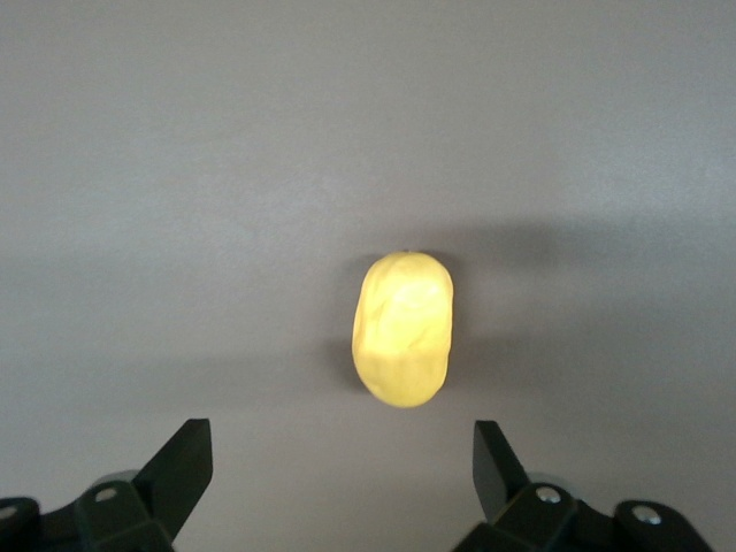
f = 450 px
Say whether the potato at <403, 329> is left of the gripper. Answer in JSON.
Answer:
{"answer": false}
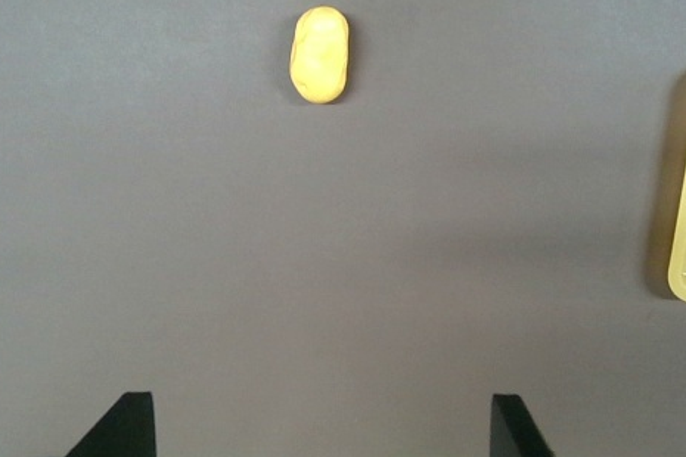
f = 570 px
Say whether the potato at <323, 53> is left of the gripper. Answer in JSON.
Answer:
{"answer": true}
